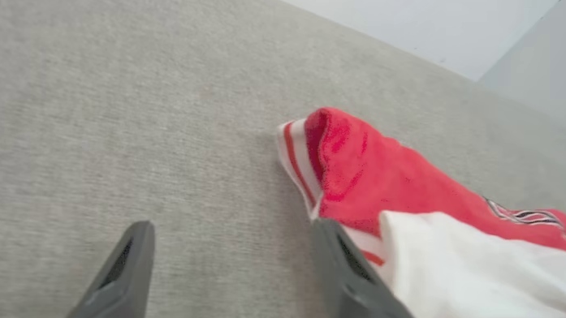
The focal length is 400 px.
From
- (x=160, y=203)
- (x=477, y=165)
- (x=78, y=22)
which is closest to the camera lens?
(x=160, y=203)

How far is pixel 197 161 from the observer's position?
0.615 ft

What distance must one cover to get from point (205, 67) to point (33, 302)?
161mm

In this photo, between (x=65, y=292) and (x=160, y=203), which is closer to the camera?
(x=65, y=292)

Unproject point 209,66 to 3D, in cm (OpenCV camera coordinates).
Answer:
(-4.5, -5.7, 24.2)

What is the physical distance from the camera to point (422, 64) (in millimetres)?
439

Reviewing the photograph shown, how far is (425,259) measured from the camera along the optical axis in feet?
0.532

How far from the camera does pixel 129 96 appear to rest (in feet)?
0.632

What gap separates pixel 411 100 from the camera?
350 mm

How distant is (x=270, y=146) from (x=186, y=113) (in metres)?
0.049

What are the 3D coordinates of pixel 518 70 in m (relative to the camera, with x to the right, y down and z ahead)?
(0.451, -0.170, 0.821)

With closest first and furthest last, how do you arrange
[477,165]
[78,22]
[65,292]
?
[65,292], [78,22], [477,165]

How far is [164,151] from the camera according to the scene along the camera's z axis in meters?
0.182

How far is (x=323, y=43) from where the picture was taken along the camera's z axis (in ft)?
1.148

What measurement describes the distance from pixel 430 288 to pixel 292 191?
0.077 metres

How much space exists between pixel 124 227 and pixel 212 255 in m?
0.037

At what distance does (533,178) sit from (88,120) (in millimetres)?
365

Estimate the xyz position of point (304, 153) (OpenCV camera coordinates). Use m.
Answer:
(0.010, -0.003, 0.198)

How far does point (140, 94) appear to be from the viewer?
19.7 centimetres

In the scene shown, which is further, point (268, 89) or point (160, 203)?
point (268, 89)

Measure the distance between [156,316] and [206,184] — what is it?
64mm

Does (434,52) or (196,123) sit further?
(434,52)

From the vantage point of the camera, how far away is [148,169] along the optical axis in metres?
0.171
